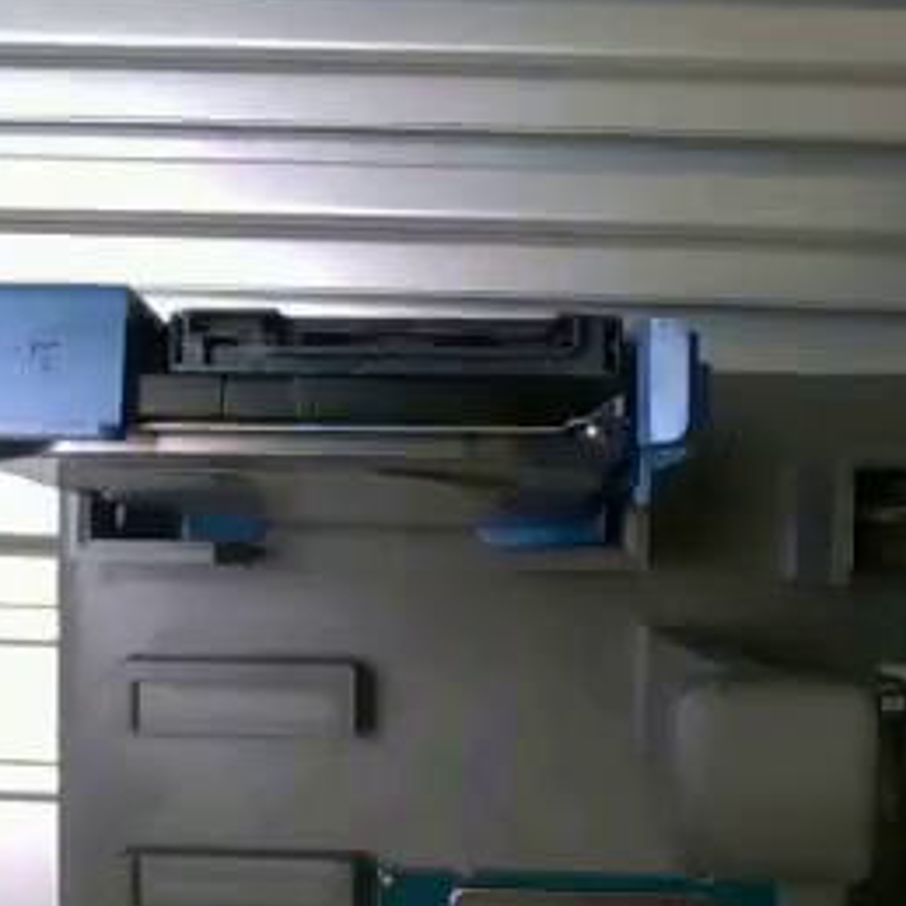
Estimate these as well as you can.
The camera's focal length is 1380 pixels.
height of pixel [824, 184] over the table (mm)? ~0mm
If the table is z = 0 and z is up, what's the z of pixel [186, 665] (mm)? ~17mm
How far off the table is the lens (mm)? ~342mm
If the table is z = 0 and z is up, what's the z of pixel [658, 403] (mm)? ~167mm
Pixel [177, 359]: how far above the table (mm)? ~155mm
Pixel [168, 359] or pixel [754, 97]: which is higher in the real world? pixel [168, 359]
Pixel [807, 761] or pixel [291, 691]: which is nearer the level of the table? pixel [291, 691]
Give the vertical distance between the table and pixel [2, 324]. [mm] ~161mm
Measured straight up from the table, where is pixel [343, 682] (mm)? ~18mm
